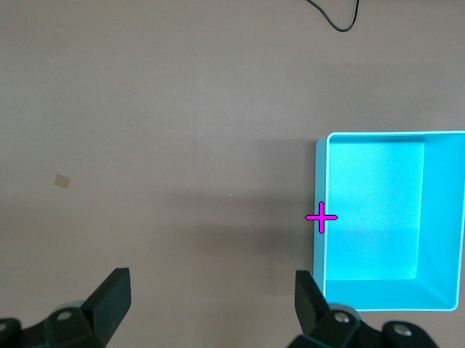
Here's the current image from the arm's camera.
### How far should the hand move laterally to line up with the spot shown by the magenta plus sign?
right by 17.3 cm

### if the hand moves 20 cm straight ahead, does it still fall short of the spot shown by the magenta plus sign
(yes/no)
yes

